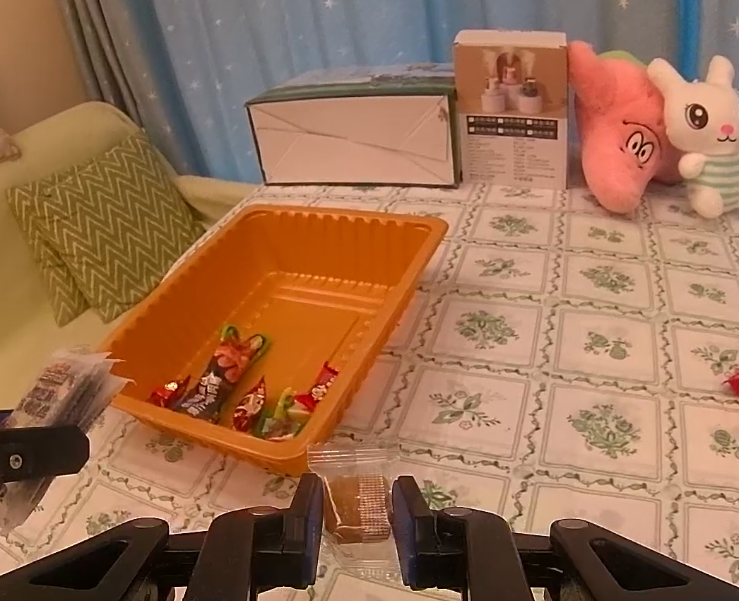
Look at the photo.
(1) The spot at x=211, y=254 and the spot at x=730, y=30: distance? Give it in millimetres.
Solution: 750 mm
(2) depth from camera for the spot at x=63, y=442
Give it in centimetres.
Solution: 16.4 cm
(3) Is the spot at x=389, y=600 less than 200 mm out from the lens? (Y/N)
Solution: N
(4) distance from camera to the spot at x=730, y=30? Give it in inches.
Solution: 21.6 in
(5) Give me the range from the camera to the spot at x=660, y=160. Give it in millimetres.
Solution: 559 mm
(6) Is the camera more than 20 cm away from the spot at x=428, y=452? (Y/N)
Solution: Y
